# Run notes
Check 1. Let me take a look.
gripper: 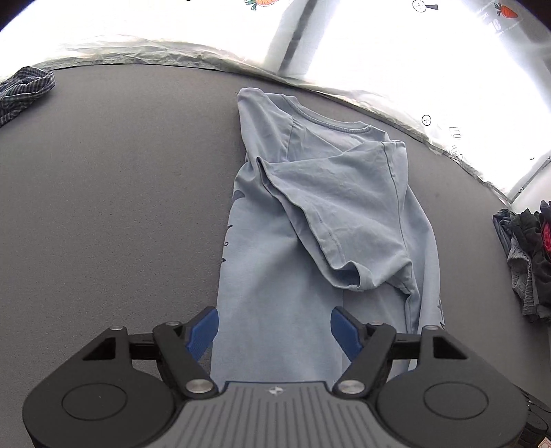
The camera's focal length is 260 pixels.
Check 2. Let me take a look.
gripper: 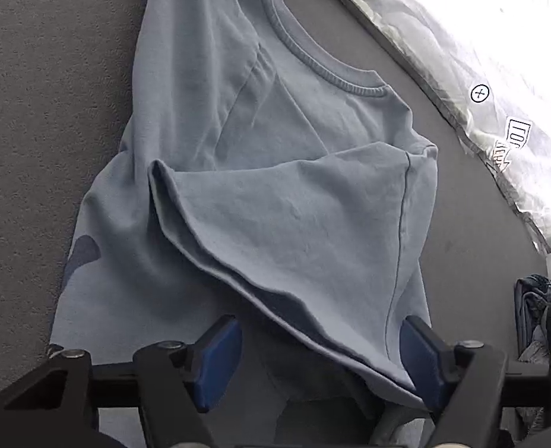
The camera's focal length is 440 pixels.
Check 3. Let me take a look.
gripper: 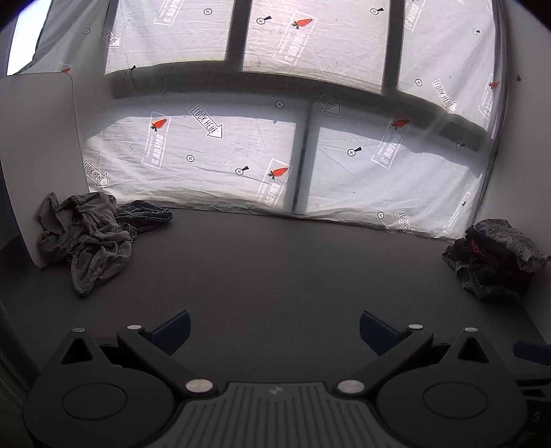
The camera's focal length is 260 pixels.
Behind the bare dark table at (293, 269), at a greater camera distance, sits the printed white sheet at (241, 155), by 177 millimetres.
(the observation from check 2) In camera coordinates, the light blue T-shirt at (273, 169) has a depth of 248 millimetres.
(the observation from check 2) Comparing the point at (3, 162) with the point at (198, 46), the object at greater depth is the point at (198, 46).
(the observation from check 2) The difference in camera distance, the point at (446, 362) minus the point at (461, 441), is 36 millimetres.
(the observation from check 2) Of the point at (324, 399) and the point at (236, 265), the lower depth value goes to the point at (236, 265).
